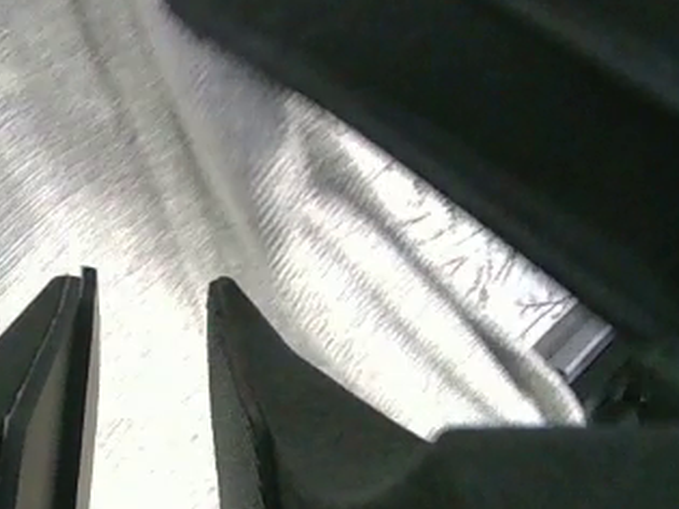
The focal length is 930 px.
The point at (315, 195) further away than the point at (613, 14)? Yes.
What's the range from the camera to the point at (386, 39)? I'd say 11.6 cm.
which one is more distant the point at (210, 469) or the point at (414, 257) The point at (414, 257) sits farther back.
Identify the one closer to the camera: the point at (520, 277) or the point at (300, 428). The nearer one is the point at (300, 428).
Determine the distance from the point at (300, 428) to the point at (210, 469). Somewhere around 18.7 cm.
